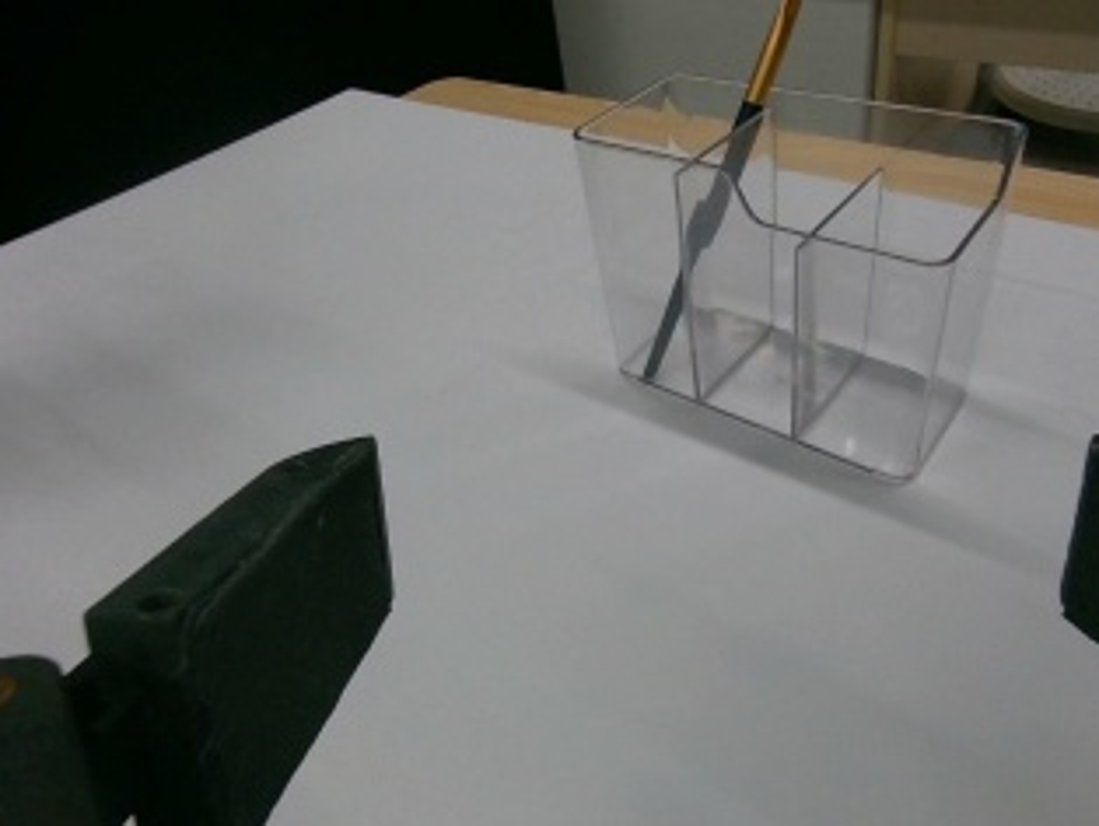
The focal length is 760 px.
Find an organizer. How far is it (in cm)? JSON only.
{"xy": [796, 250], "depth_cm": 21.9}
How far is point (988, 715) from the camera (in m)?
0.194
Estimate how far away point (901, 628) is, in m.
0.215
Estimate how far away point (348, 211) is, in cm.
46.1
